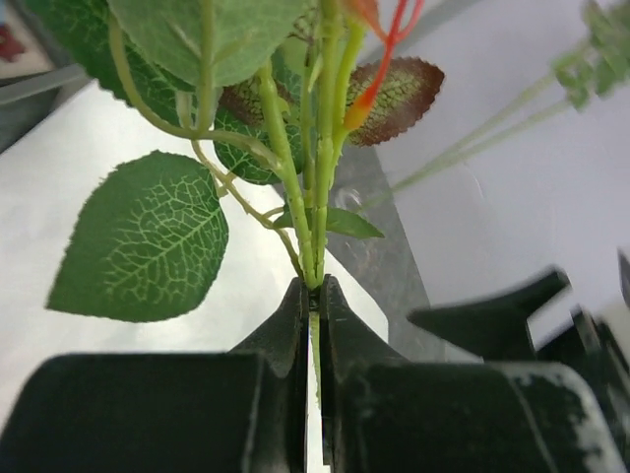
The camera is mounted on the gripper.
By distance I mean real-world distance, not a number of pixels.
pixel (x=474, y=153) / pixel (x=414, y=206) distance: 6.6 inches.
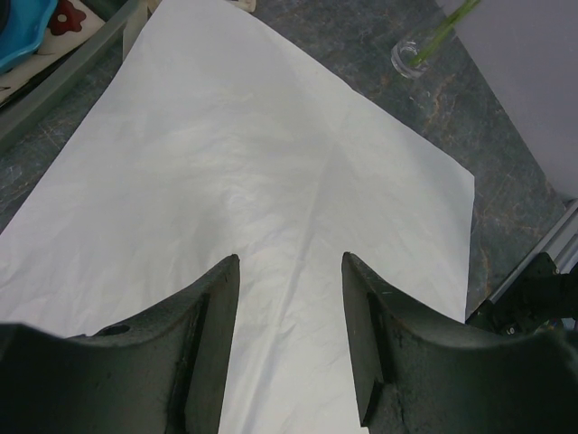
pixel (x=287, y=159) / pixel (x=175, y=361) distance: 15.2 inches.
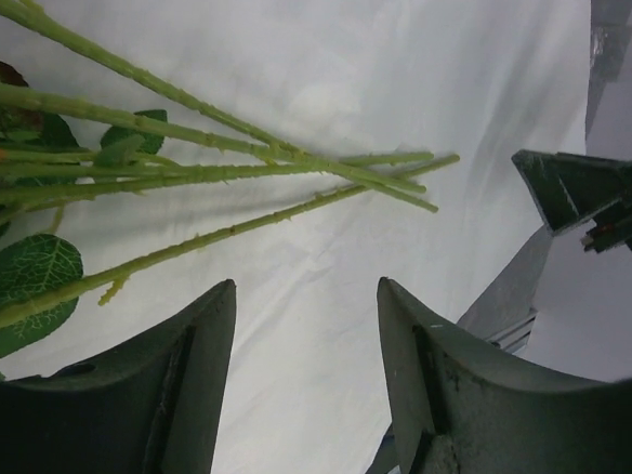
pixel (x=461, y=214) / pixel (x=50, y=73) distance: 14.1 inches.
